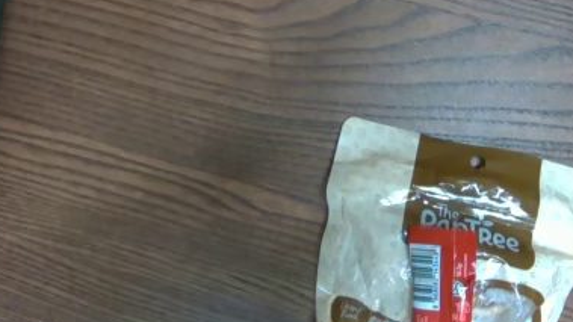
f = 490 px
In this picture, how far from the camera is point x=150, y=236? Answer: 11.7 in.
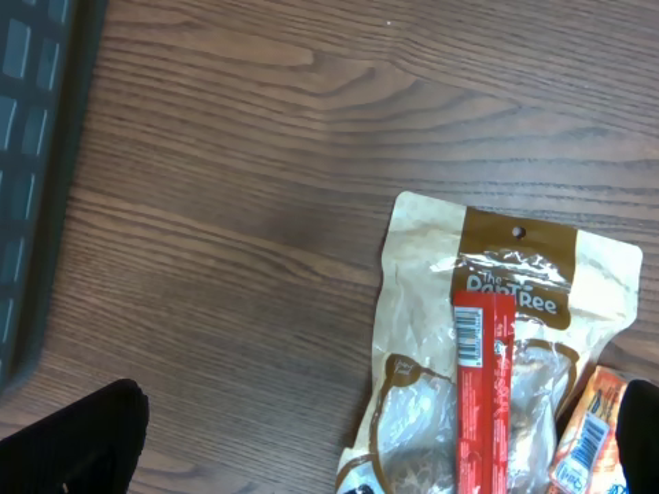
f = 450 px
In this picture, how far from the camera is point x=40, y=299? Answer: 12.1 in.
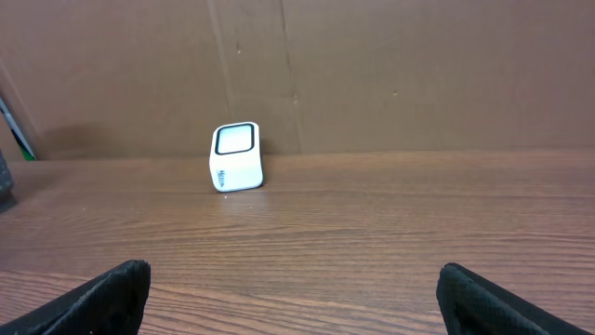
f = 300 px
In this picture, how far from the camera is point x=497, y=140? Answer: 21.4 in.
